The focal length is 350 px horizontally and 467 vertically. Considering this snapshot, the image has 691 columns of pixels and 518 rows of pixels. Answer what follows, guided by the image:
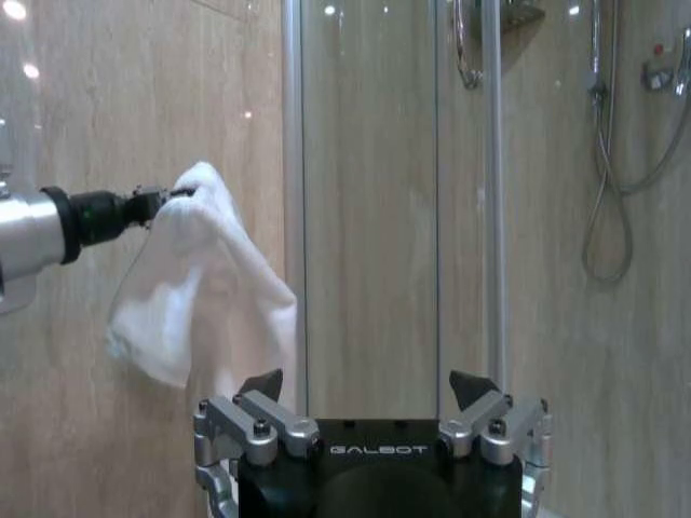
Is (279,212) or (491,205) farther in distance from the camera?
(279,212)

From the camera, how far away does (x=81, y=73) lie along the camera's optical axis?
0.549 m

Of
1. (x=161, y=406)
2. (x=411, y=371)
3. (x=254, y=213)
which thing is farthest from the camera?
(x=254, y=213)

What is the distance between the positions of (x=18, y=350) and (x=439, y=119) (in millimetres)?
657

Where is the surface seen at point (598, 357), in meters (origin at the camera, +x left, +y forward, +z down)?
(-0.715, 1.013, 0.205)

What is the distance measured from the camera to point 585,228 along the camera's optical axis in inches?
41.24

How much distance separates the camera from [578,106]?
3.523 feet

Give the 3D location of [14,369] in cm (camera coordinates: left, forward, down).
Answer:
(48.6, 50.3, 11.5)

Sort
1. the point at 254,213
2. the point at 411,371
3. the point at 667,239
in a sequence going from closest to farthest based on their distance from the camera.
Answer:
the point at 411,371 → the point at 254,213 → the point at 667,239

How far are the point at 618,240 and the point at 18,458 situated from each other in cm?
135.0

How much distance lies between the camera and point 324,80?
696mm

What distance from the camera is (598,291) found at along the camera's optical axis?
40.05 inches

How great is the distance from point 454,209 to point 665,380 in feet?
2.748

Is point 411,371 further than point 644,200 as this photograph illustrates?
No

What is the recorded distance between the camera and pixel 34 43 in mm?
514

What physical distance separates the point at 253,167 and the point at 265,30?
223 mm

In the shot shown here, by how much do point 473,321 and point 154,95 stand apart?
1.961 feet

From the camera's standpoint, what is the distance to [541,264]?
1.134 m

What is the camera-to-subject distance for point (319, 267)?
0.692m

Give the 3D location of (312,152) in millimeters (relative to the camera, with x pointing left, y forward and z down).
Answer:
(79, 719, -170)

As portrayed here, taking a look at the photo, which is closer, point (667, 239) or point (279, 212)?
point (279, 212)

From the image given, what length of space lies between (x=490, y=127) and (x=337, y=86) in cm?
31.2

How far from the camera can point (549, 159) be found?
1128 millimetres
